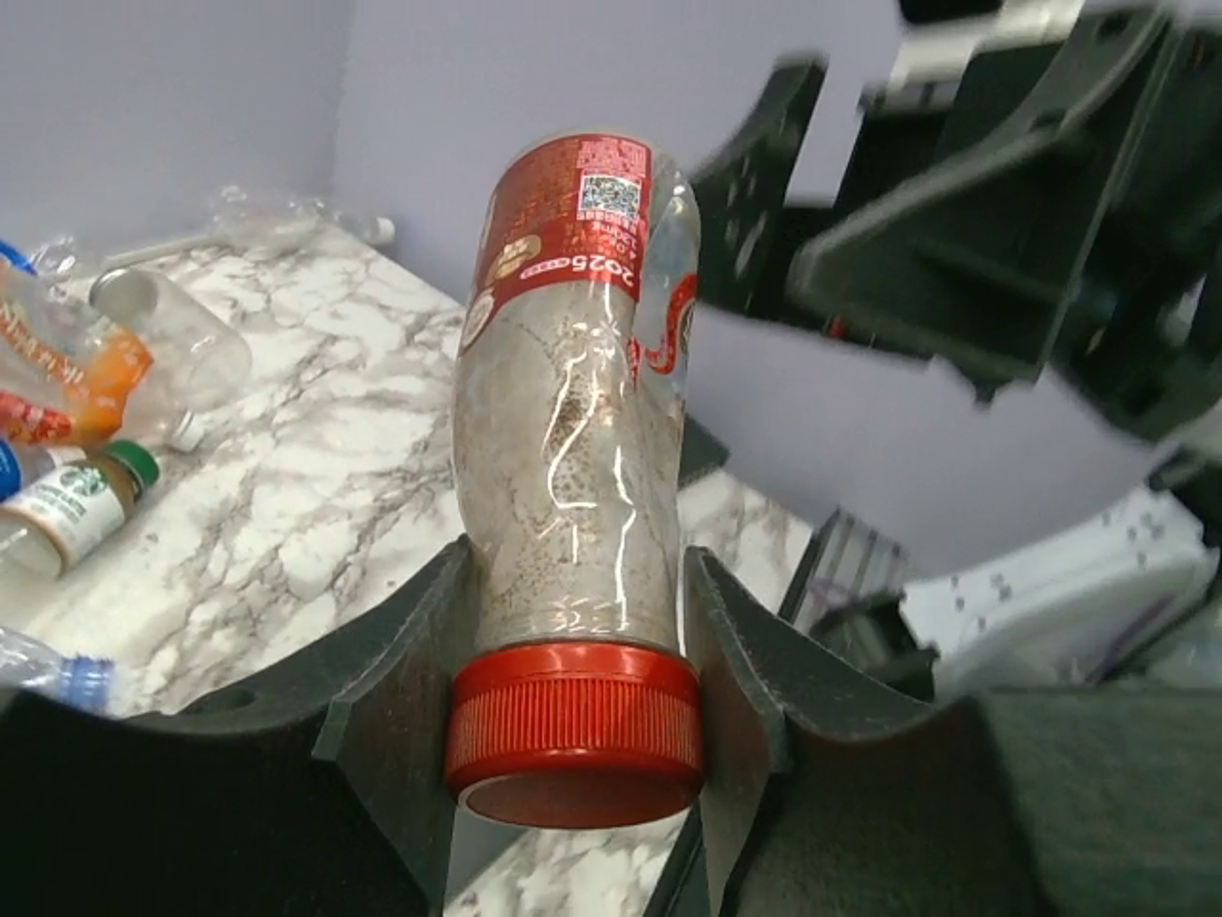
Is the orange-banded bottle small enough across to fit a 2 in opening? Answer yes or no. Answer: yes
Of the white cap seen at <184, 438> and the orange-banded bottle, which has the smaller depth? Answer: orange-banded bottle
Quick question, how long is the orange-banded bottle? I need it in inches. Answer: 5.5
